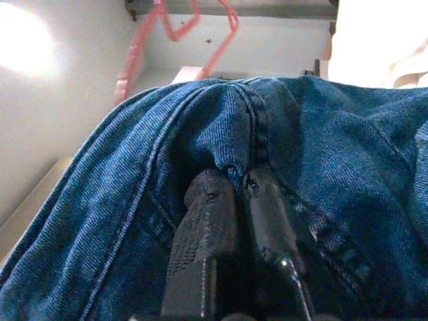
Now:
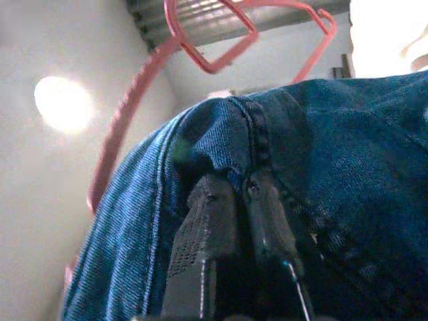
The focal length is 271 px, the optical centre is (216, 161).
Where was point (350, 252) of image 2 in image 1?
moved
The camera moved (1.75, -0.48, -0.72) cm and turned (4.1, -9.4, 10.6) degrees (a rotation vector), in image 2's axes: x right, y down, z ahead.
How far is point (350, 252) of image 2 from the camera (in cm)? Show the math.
In image 1: it moved, so can't triangulate
Estimated depth ~ 8.3 cm
